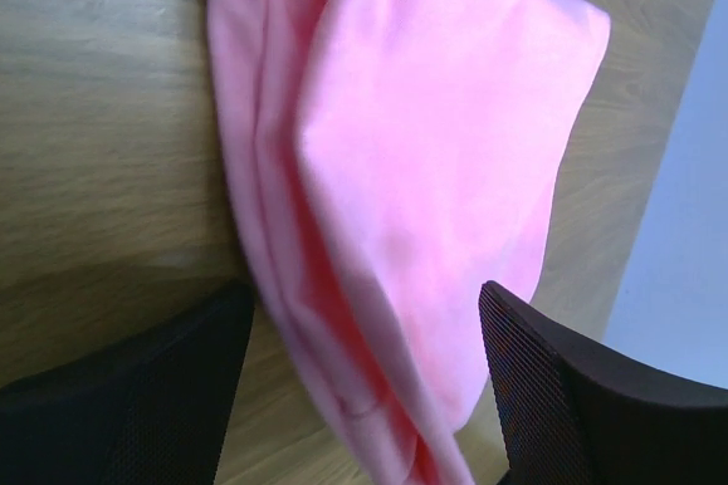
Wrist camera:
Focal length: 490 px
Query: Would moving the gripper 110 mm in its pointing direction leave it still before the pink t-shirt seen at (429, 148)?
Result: no
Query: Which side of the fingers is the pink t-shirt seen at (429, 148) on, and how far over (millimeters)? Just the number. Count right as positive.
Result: 23
